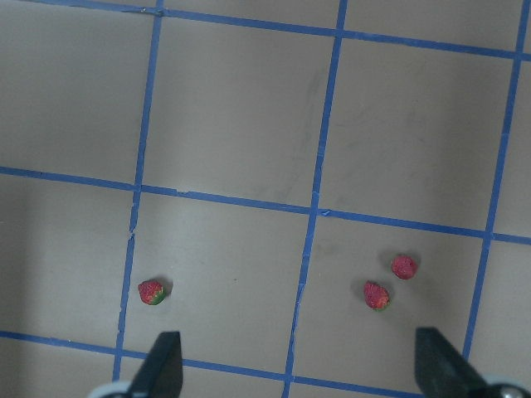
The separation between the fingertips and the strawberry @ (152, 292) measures 392 millimeters.
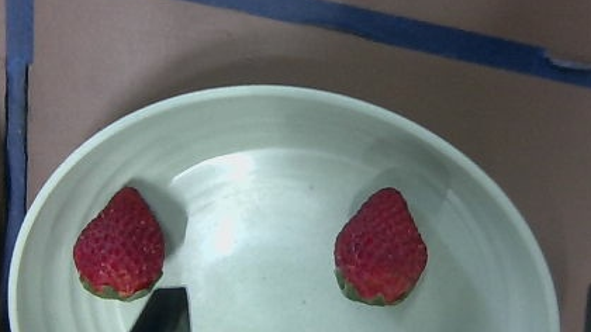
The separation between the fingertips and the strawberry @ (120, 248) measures 105 millimeters.
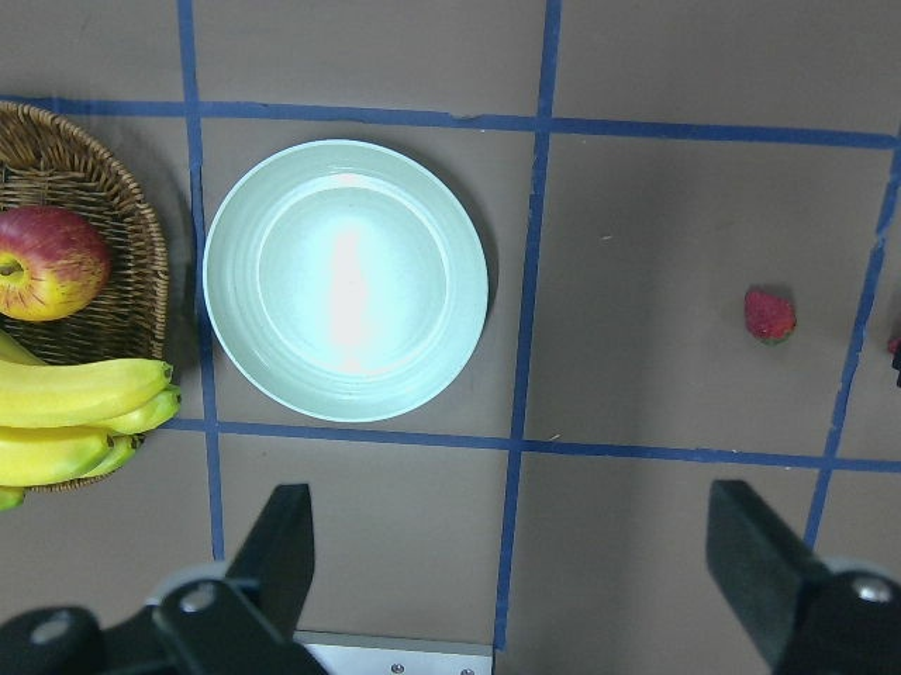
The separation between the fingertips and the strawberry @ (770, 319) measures 360 millimeters.
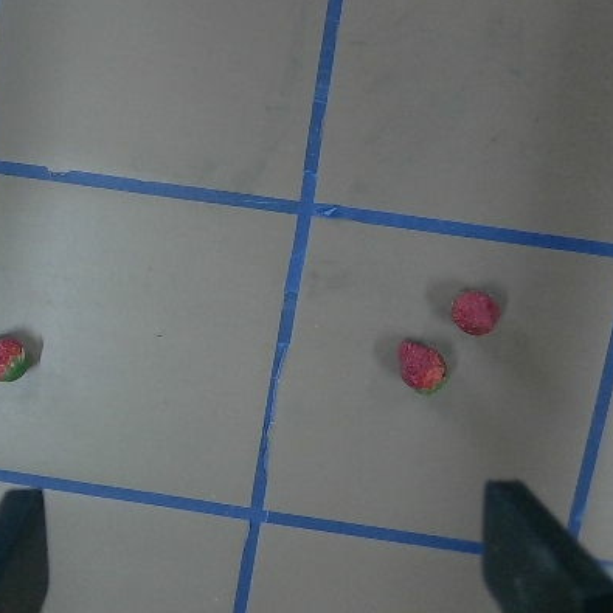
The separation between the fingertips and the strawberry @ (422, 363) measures 370 millimeters.
